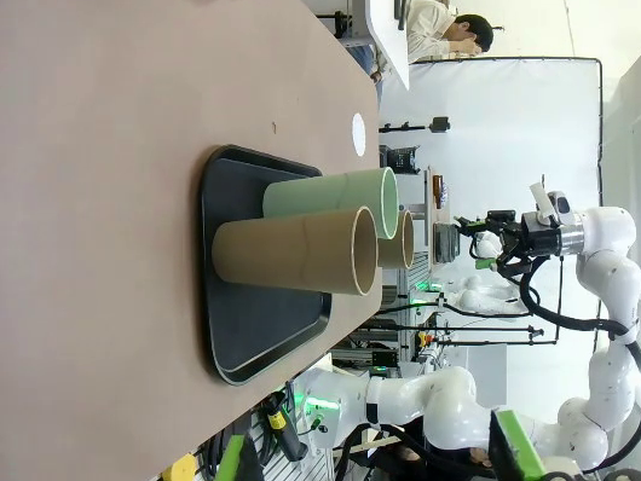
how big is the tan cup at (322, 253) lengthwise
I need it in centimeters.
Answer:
My estimate is 16.9 cm.
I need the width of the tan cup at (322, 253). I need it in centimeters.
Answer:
Somewhere near 6.7 cm.
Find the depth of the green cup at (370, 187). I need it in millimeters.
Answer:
The depth is 476 mm.
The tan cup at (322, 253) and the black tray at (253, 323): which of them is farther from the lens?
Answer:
The black tray is the more distant one.
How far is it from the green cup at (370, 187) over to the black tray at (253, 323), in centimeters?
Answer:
Somewhere around 20.9 cm.
